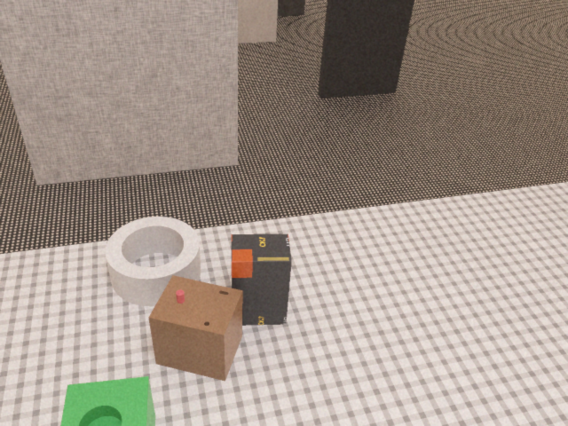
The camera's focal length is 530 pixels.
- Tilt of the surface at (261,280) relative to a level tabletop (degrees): 90°
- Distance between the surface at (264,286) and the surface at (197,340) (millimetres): 97mm
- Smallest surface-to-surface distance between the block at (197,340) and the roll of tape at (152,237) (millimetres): 31mm
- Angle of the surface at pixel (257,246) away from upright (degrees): 90°
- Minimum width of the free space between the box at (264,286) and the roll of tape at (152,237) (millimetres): 51mm
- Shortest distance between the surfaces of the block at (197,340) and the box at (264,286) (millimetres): 11mm
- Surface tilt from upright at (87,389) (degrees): 90°
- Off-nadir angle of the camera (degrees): 51°
